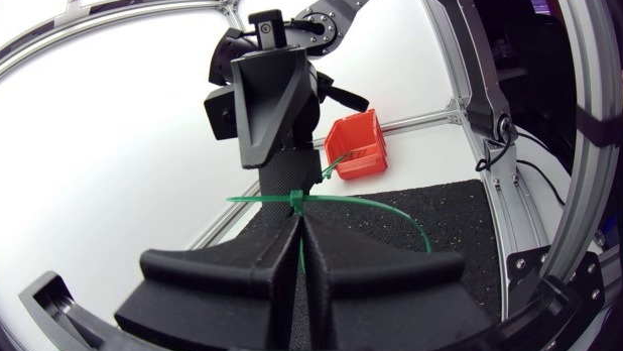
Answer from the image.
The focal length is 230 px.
**Question:** Between the surface at [194, 80] and the surface at [155, 91], how far is it?
**Answer:** around 154 mm

**Question:** Between the surface at [212, 14] and the surface at [174, 139], how far is it?
**Answer:** around 567 mm

**Question:** Between the surface at [340, 167] and the surface at [132, 173], how far is it?
**Answer:** around 558 mm

**Question:** Which is farther from the spot the photo was taken from, the surface at [194, 80] or the surface at [132, 173]?
**Answer:** the surface at [194, 80]

**Question:** Between the surface at [212, 14] and the surface at [340, 167], which is nearer the lens?
**Answer:** the surface at [340, 167]

